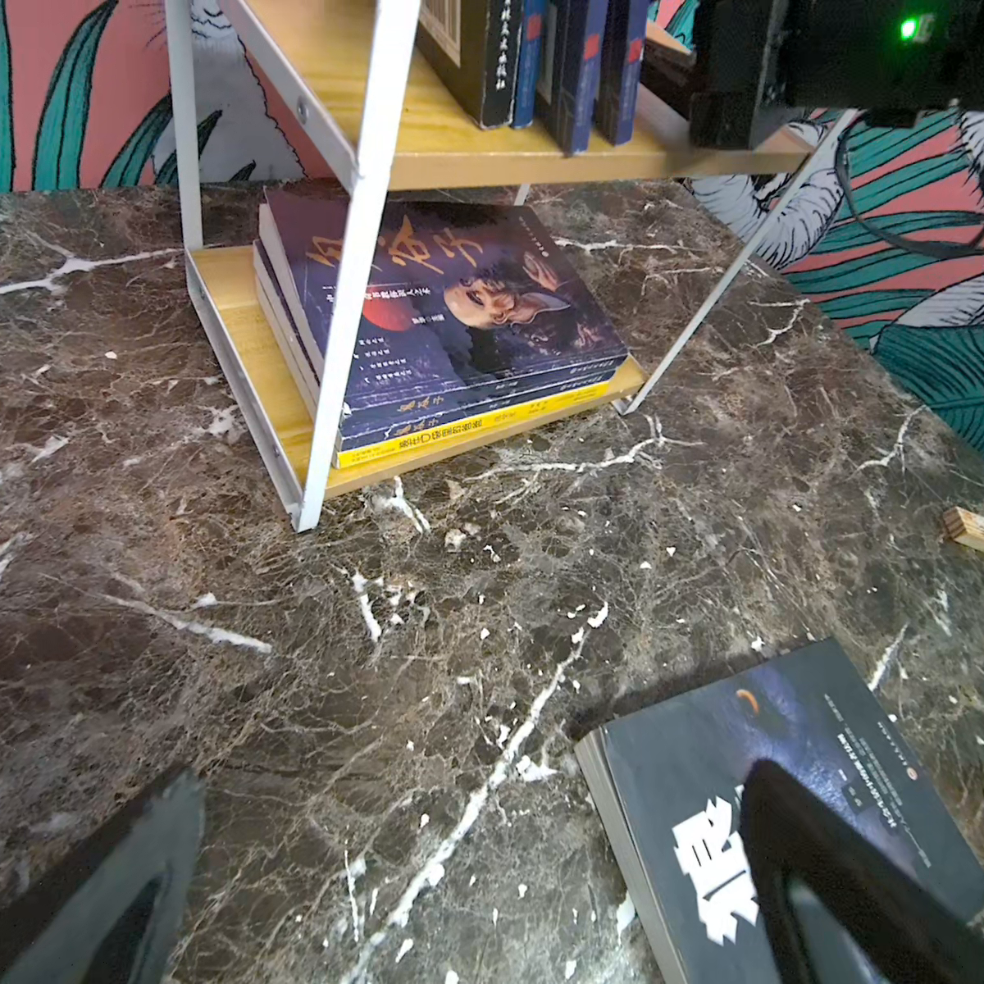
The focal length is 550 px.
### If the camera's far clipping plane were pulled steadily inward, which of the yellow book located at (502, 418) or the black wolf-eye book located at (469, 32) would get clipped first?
the yellow book

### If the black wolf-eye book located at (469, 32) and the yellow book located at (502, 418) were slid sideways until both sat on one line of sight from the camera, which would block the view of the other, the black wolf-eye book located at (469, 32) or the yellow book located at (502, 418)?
the black wolf-eye book

